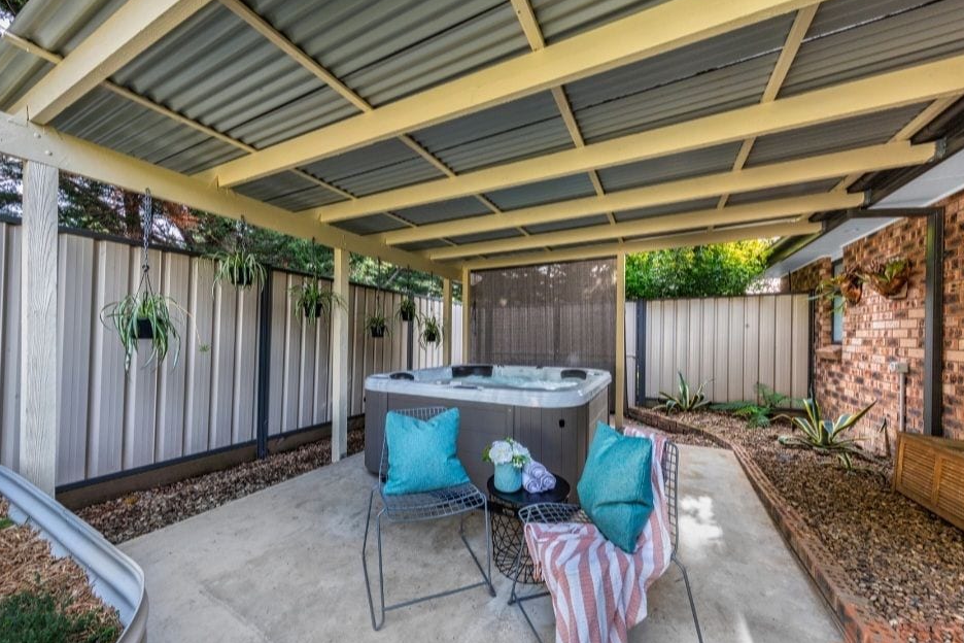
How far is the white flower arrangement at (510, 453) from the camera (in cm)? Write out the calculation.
Edge pixels: (483, 452), (532, 458)
Physical size ≈ 25.9 cm
Size in pixels = sqrt((532 - 483)^2 + (458 - 452)^2) = 49 px
Focal length ≈ 380 px
Distance from the camera = focal length * physical size / size in pixels = 380 * 25.9 / 49 = 200.9 cm
